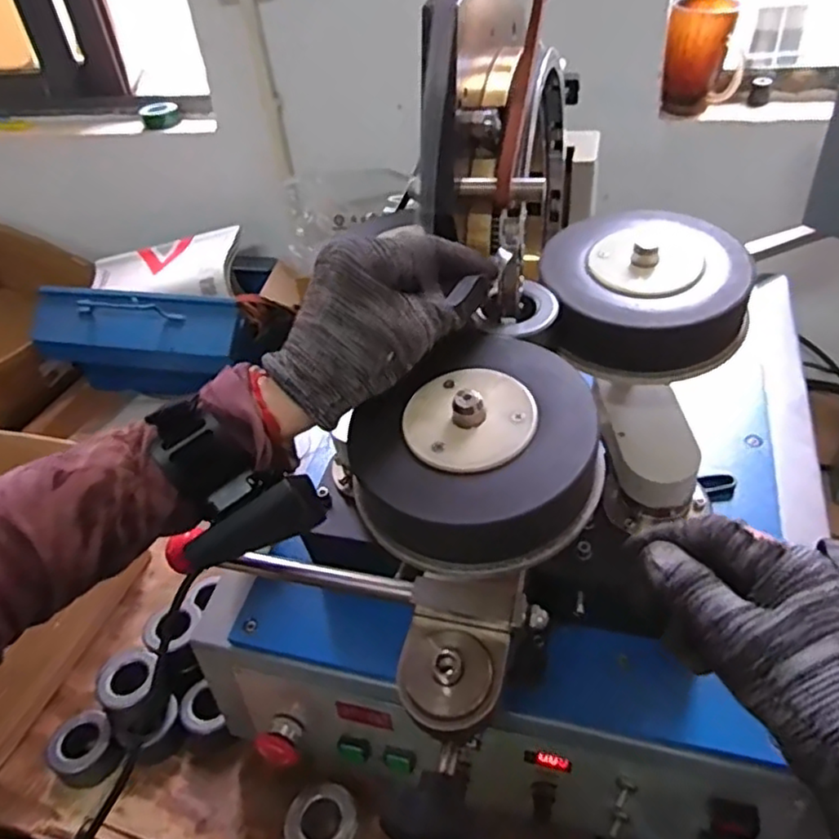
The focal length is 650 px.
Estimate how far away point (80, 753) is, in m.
0.614
